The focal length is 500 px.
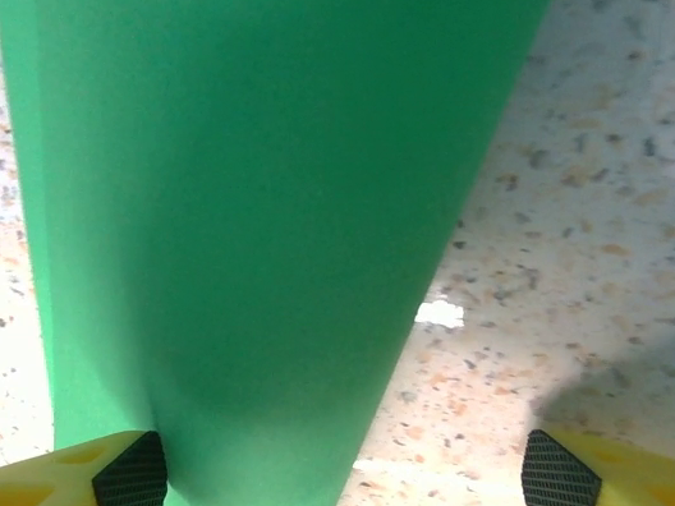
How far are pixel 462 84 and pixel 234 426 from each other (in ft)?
0.272

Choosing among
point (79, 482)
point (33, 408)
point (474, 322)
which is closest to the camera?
point (79, 482)

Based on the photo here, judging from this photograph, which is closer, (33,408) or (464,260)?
(464,260)

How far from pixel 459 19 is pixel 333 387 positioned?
0.070m

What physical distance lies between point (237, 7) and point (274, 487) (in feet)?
0.328

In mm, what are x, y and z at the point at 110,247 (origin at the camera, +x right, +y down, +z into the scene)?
(-47, -1, 104)

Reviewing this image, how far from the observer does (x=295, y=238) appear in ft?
0.293

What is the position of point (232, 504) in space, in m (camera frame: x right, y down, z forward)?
(-0.026, 0.061, 0.119)

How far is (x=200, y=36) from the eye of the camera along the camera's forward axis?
0.266 feet

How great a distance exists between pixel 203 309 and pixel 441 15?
0.069 m

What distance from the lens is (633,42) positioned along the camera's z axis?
6.6 centimetres

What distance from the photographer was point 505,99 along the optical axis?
0.242 ft

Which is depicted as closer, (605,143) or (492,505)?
(605,143)

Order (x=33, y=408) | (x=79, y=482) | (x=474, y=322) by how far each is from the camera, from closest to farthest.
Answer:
(x=79, y=482) → (x=474, y=322) → (x=33, y=408)

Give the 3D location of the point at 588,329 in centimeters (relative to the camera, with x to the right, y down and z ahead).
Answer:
(4.2, 1.3, 8.3)

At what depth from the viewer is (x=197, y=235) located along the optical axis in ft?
0.314

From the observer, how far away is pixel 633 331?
0.080 meters

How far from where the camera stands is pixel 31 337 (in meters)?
0.133

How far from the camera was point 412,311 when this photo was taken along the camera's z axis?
0.092 metres

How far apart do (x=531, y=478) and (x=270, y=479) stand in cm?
5.8

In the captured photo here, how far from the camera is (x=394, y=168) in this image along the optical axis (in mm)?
80

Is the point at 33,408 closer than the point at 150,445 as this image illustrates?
No

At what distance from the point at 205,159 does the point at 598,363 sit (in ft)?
0.252
